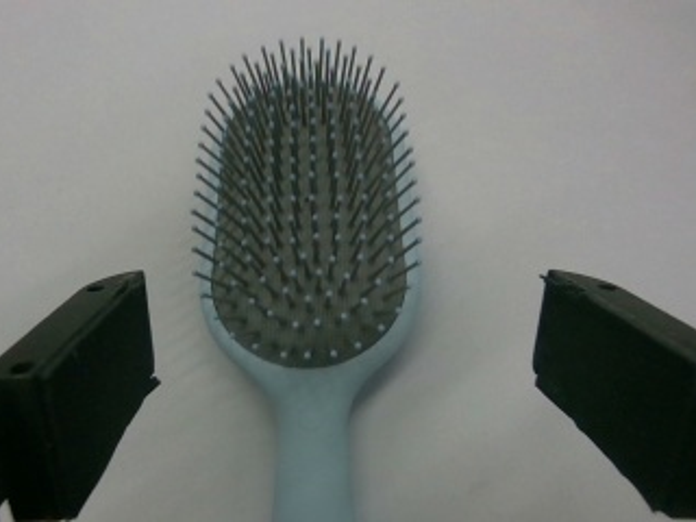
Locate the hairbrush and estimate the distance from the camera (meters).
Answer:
(309, 266), 0.134 meters

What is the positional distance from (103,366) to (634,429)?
8.2 cm

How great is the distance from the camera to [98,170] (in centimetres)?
17.8

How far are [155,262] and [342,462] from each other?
9.4 cm

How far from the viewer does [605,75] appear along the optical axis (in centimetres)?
20.0

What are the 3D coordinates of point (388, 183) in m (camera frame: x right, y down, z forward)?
(0.013, -0.025, 0.157)

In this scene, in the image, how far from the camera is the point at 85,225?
0.169 m

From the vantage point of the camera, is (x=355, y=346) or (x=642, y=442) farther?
(x=355, y=346)

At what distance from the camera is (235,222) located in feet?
0.452

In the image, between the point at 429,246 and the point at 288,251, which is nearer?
the point at 288,251

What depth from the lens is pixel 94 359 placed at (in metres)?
0.069

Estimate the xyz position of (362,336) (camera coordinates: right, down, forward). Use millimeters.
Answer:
(3, 20, 127)

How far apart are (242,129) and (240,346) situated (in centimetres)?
7.6

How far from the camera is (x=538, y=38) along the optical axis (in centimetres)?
20.8

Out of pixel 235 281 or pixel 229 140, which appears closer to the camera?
pixel 235 281

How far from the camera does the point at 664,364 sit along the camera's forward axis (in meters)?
0.069

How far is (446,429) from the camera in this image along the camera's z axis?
14.6 cm

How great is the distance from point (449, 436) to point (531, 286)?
0.057 m
